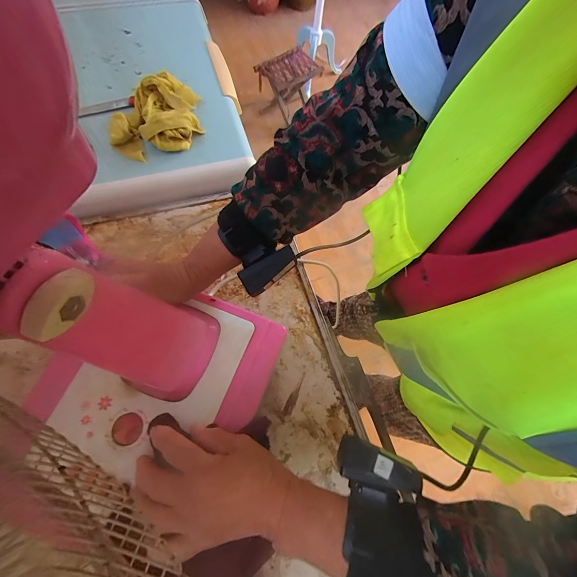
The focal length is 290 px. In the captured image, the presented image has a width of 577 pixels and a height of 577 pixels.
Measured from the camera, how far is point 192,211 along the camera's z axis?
0.492m

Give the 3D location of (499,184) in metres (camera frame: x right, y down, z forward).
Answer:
(0.120, -0.059, 0.165)

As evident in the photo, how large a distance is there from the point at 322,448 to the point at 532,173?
1.130 ft

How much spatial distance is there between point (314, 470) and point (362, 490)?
12.0 centimetres

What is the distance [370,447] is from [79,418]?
0.989 feet

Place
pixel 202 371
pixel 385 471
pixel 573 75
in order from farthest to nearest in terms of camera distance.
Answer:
pixel 202 371
pixel 385 471
pixel 573 75

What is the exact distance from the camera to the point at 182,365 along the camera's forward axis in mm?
322

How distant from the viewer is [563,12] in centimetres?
12.5

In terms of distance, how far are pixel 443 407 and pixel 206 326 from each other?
0.281 m

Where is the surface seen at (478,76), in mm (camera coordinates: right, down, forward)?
(108, -120, 164)

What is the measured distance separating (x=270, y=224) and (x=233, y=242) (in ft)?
0.148

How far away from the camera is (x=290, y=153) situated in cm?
28.2

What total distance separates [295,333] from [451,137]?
0.976ft

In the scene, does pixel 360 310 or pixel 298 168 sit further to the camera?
pixel 360 310

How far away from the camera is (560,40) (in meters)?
0.128

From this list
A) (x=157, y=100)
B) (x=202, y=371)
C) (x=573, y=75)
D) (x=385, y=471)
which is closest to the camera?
(x=573, y=75)

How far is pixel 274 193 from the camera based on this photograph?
0.297 metres

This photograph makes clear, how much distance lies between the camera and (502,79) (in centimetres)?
15.1

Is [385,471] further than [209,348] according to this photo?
No

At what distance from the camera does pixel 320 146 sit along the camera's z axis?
273mm

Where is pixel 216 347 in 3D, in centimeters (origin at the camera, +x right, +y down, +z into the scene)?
(-8.6, 7.0, 34.7)

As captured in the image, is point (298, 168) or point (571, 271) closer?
point (571, 271)

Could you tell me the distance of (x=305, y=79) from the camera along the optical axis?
1.847 m
